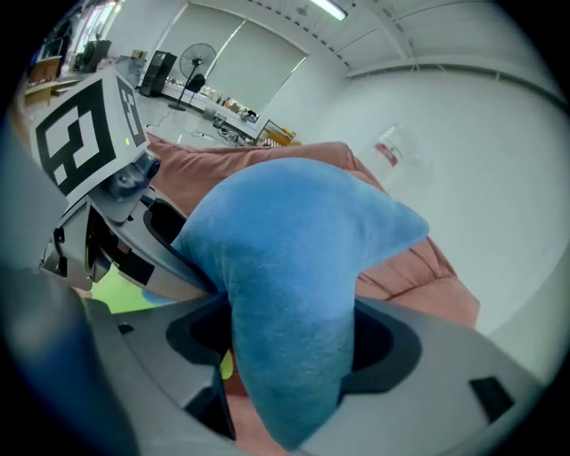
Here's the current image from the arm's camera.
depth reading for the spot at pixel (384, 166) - 29.4 in
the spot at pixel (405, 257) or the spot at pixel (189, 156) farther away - the spot at pixel (189, 156)
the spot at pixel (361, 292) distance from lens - 9.2 in
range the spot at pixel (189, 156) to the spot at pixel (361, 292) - 20.4 in
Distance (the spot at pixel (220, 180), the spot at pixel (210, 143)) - 78.9 in
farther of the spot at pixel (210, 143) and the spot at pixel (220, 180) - the spot at pixel (210, 143)
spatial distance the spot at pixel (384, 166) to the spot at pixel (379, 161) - 1.9 in
